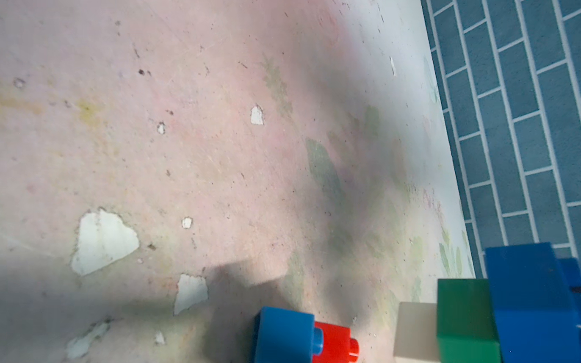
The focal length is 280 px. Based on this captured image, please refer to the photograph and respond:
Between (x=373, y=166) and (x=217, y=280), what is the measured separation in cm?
19.2

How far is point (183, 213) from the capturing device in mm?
103

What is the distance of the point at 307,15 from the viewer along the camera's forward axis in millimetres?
226

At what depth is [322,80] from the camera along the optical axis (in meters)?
0.223

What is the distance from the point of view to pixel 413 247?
0.305 metres

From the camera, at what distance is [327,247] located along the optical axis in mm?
178

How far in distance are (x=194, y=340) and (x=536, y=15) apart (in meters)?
0.733

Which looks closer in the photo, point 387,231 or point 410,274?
point 387,231

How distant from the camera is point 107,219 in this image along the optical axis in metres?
0.082

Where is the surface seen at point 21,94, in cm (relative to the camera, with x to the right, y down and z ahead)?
(-7.4, -2.3, 7.4)

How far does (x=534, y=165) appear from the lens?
0.569 meters

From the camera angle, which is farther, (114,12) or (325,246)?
(325,246)

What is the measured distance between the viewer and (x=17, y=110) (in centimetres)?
7.2

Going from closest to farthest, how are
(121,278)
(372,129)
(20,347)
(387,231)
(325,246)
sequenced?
(20,347) → (121,278) → (325,246) → (387,231) → (372,129)

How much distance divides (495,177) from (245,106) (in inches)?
23.85

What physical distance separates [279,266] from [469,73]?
645 mm

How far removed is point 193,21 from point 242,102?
0.038 meters

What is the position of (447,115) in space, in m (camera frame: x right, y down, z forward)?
(0.313, -0.118, 0.649)

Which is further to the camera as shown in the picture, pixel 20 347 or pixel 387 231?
pixel 387 231

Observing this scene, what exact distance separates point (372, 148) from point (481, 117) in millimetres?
457

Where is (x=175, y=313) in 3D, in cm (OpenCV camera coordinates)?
(-4.0, 4.3, 9.1)

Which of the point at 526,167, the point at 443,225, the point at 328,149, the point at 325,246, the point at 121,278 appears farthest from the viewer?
the point at 526,167

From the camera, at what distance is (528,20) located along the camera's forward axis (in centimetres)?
59.3
